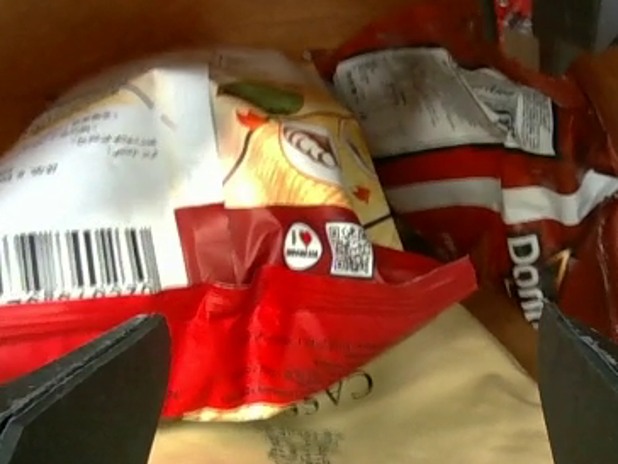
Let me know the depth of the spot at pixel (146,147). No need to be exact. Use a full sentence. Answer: The camera is separated from the spot at pixel (146,147) by 20 cm.
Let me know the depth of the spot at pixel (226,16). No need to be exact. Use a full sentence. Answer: The camera is separated from the spot at pixel (226,16) by 24 cm.
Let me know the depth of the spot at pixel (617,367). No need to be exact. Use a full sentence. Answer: The camera is separated from the spot at pixel (617,367) by 11 cm.
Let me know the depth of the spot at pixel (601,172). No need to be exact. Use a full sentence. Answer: The camera is separated from the spot at pixel (601,172) by 24 cm.
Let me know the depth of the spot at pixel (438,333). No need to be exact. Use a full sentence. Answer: The camera is separated from the spot at pixel (438,333) by 24 cm.
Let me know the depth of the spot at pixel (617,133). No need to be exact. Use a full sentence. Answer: The camera is separated from the spot at pixel (617,133) by 23 cm.
